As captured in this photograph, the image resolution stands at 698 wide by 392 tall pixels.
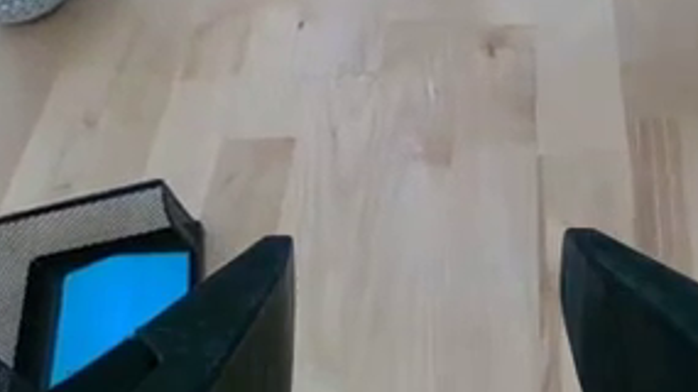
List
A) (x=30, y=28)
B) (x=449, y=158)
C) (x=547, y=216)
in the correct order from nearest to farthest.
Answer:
(x=547, y=216)
(x=449, y=158)
(x=30, y=28)

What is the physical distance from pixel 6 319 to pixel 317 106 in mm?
210

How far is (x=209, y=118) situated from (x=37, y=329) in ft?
0.52

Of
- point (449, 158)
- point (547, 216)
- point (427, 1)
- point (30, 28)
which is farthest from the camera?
point (30, 28)

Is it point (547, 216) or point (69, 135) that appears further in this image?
point (69, 135)

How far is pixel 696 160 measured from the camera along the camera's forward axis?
1.339ft

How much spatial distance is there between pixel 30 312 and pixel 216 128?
0.494ft

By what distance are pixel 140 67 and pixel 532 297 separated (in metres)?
0.31

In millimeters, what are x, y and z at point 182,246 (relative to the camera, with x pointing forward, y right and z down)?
(441, -92, 27)

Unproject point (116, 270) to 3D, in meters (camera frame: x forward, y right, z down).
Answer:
(0.443, -0.128, 0.040)

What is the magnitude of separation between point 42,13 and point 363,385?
1.260 feet

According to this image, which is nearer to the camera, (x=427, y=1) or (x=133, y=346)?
(x=133, y=346)

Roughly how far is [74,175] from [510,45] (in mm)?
285

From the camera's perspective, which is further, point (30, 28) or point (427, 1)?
point (30, 28)

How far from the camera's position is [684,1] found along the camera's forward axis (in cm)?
46.4

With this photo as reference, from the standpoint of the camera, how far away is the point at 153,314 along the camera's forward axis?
425mm

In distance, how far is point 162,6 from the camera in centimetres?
57.3

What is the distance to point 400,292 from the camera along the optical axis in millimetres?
409

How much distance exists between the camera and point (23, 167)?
517 mm

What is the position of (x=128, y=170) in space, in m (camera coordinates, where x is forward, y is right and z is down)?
(0.495, -0.137, -0.017)

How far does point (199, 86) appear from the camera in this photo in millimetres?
520

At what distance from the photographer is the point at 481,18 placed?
0.49m

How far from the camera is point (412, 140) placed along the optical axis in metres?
0.46
